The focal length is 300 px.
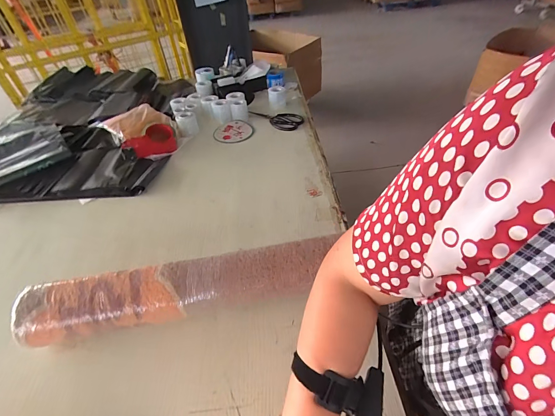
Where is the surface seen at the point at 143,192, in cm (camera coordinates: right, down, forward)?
(-36.1, -4.2, 80.5)

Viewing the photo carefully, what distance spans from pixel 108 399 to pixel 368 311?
0.40 metres

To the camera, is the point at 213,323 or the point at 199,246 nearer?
the point at 213,323

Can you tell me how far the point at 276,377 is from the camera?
45.2 cm

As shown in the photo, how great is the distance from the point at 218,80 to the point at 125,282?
1.02m

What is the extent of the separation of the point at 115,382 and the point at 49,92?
1.37 m

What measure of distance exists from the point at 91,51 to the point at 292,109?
132.0 cm

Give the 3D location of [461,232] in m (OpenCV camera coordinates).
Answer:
(0.125, 0.017, 0.202)

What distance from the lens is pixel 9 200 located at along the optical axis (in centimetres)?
81.6

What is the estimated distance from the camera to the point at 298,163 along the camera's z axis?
87.7 cm

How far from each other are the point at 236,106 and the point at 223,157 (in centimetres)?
25.4

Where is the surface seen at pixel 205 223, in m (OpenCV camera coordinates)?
(-0.173, 0.037, 0.718)

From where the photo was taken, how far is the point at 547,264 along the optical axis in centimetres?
17.5

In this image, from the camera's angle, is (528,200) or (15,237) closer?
(528,200)

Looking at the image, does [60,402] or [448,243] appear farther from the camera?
[60,402]

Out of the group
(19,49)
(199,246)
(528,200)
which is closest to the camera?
(528,200)

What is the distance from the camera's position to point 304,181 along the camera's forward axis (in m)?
0.80

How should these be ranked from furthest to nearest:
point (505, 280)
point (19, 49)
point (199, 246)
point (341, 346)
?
point (19, 49)
point (199, 246)
point (341, 346)
point (505, 280)

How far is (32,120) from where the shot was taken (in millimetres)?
1141

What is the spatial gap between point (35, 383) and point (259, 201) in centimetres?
52.6

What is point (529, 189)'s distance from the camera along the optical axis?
171mm

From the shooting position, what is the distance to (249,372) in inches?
18.09

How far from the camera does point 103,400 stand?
1.425 ft
